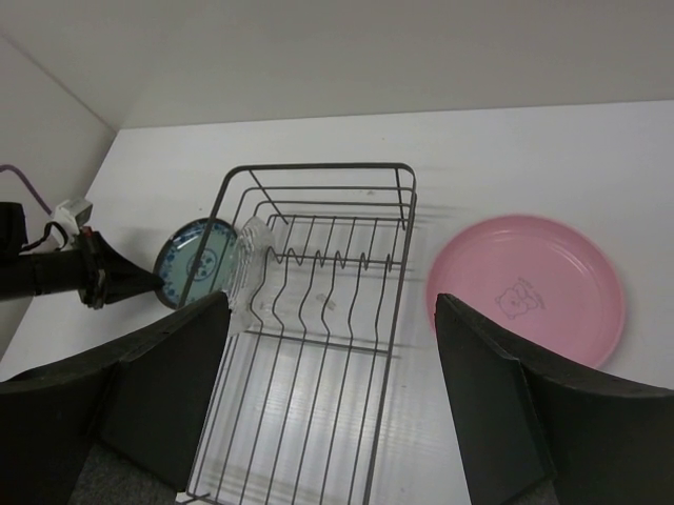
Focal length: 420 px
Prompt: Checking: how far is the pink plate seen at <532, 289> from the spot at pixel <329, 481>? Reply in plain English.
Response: Measured point to point, the pink plate seen at <532, 289> and the spot at pixel <329, 481> are 30.5 cm apart.

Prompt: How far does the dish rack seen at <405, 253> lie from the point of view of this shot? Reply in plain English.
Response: The depth of the dish rack seen at <405, 253> is 45.8 cm.

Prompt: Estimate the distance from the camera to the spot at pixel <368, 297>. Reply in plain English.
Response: The z-distance from the camera to the spot at pixel <368, 297> is 51.8 cm.

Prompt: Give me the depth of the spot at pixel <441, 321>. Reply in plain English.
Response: Along the camera's viewing axis, the spot at pixel <441, 321> is 13.9 cm out.

